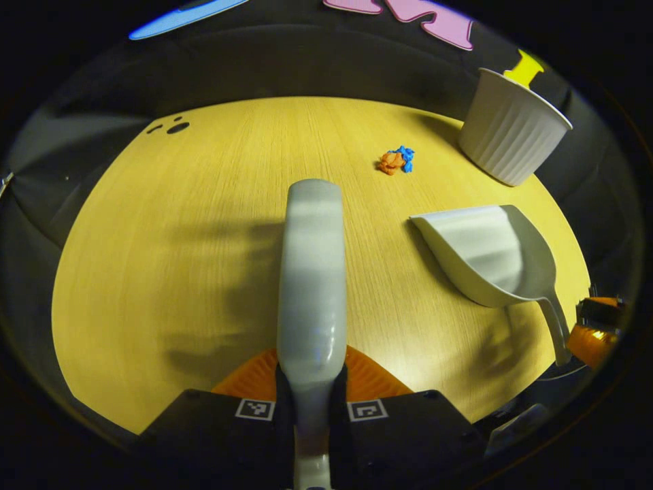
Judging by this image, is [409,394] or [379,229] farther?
[379,229]

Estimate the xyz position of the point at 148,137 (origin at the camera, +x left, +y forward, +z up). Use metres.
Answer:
(0.366, 0.286, 0.265)

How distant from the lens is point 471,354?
0.155 metres

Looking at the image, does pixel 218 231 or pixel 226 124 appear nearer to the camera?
pixel 218 231

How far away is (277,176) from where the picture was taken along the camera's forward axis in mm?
238

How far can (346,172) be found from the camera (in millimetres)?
256

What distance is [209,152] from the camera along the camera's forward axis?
255mm

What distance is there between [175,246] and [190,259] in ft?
0.086

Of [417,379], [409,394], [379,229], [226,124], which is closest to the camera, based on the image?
[409,394]

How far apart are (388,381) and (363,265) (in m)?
0.120

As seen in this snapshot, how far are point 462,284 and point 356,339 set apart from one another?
117 millimetres

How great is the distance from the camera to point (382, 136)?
0.322 meters

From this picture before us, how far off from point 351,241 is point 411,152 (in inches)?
7.56

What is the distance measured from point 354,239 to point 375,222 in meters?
0.034

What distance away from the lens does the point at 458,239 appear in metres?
0.222

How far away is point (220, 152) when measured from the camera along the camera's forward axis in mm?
258

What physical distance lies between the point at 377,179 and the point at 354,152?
0.219ft

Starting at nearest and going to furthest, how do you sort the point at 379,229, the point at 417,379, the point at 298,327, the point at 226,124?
the point at 298,327, the point at 417,379, the point at 379,229, the point at 226,124

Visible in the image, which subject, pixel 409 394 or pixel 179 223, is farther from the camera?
pixel 179 223

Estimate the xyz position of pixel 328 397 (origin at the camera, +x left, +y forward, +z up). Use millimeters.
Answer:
(-4, 89, -92)

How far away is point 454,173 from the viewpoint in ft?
0.950

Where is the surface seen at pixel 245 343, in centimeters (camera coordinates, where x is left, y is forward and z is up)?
(6.1, 14.4, -8.6)

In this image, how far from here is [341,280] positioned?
0.395ft
